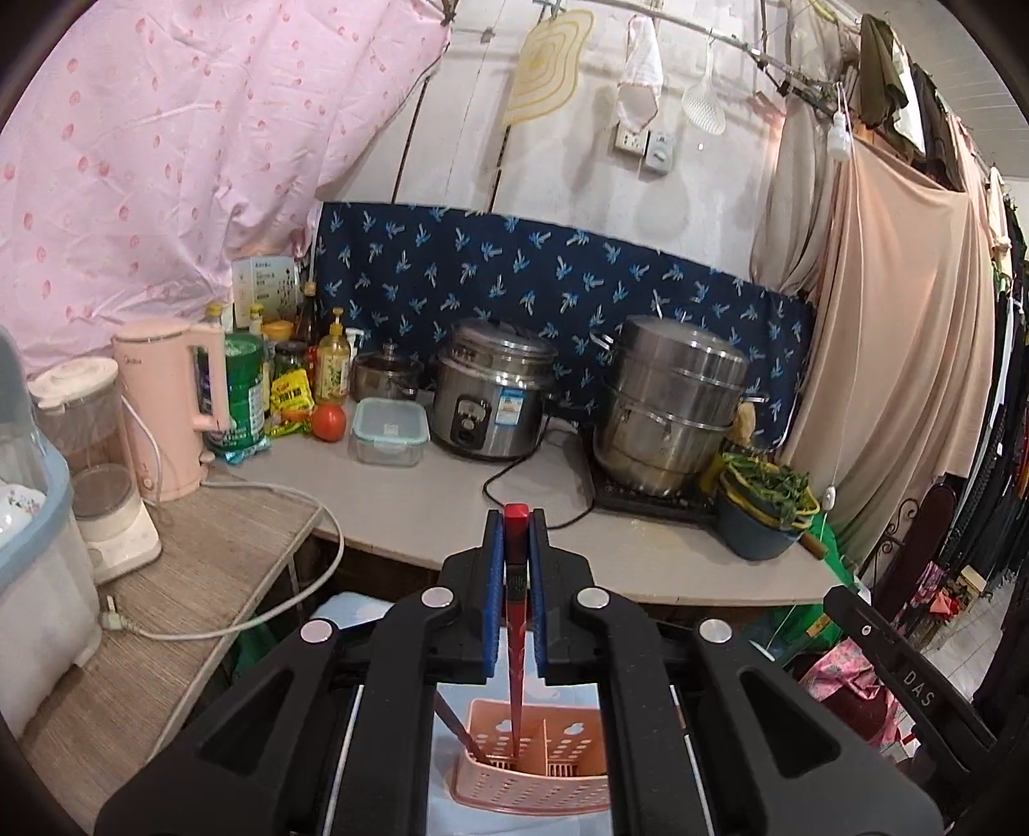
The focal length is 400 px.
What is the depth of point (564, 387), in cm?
109.0
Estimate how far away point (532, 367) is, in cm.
78.4
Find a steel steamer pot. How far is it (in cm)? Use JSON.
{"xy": [673, 402], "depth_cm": 67.6}
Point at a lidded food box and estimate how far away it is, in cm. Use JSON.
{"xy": [390, 431], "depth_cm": 71.0}
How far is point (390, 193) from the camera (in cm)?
97.1
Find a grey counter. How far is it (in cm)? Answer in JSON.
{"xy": [451, 508], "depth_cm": 65.0}
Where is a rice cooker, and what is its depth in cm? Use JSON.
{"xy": [492, 393], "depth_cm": 75.5}
